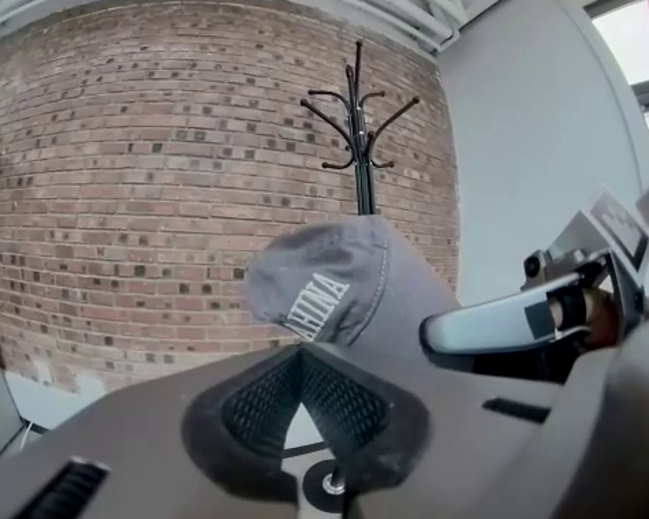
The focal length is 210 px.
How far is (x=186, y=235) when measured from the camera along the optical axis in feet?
2.180

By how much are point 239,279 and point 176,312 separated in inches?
11.13

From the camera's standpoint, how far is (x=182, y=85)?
1.879 ft

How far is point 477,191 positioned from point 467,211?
0.146m

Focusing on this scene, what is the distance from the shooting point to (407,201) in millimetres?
1090

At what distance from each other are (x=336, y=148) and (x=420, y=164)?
0.571 m

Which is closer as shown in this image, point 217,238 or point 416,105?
point 217,238

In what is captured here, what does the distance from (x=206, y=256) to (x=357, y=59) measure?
872mm

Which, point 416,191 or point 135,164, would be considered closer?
point 135,164

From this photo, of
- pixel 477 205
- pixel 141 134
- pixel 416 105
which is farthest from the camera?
pixel 477 205

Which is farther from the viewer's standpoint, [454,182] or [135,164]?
[454,182]

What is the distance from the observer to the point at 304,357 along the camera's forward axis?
107 mm

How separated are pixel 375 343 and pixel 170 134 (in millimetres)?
952

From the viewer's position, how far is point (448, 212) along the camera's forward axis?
125.5cm

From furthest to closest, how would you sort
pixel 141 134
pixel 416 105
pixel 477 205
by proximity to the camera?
pixel 477 205 → pixel 416 105 → pixel 141 134

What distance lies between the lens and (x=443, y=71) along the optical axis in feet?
3.956

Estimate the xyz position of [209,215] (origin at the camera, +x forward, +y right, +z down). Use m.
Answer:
(0.693, -0.432, -0.165)

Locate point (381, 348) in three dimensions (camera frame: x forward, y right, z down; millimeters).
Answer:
(133, 39, 60)

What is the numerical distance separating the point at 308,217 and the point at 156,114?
2.586ft

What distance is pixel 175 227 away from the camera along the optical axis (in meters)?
0.644

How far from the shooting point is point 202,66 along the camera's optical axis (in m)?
0.592

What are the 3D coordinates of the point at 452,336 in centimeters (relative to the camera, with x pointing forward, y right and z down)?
(11.0, 7.5, 4.6)

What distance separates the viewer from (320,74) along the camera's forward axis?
82.0 centimetres
